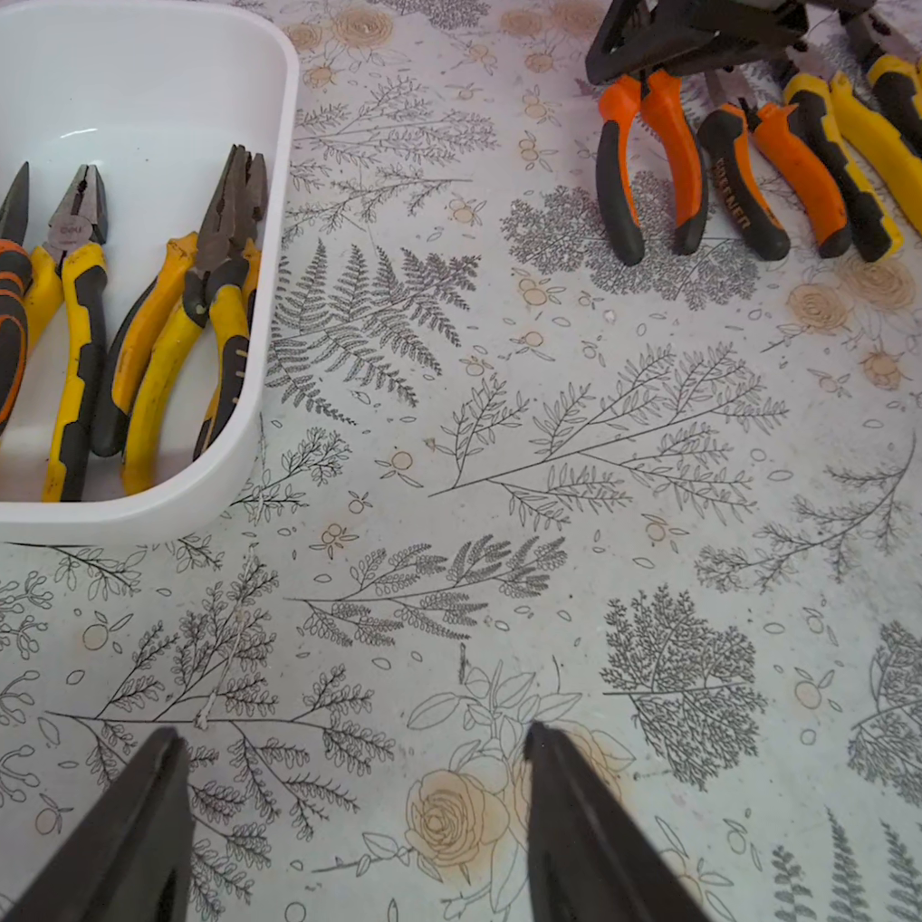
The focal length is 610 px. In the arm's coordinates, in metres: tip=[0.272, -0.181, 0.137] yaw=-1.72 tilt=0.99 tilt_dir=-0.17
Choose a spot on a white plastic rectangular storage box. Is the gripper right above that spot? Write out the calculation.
White plastic rectangular storage box: at (120, 83)
Spot straight below the gripper: (365, 762)
Gap right in the image ≈ -0.126 m
Gap up in the image ≈ 0.283 m
Image right, in the arm's axes = (cos(yaw), sin(yaw)) = (cos(-1.72), sin(-1.72)) = (-0.149, -0.989)
Image up, in the arm's axes = (-sin(yaw), cos(yaw)) = (0.989, -0.149)
Move = gap right × image right + gap up × image up = -0.126 × (-0.149, -0.989) + 0.283 × (0.989, -0.149) = (0.299, 0.082) m
New position = tip + move = (0.272, -0.181) + (0.299, 0.082) = (0.571, -0.099) m
Length of the move = √(0.299² + 0.082²) = 0.310 m
Lined up (within 0.02 m)? 0.310 ≥ 0.02, so no
